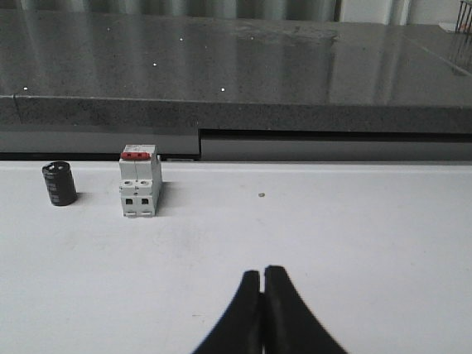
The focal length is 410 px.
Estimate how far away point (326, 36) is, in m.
0.918
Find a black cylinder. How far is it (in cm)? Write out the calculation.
Pixel: (58, 174)
Endpoints: (54, 162), (66, 204)
Apparent span = √((66 - 54)² + (204 - 162)²) = 44 px
True span ≈ 5.1 cm
Depth = focal length × true span / apparent span = 410 × 5.1 / 44 = 47.5 cm
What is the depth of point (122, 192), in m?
0.460
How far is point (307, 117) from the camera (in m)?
0.559
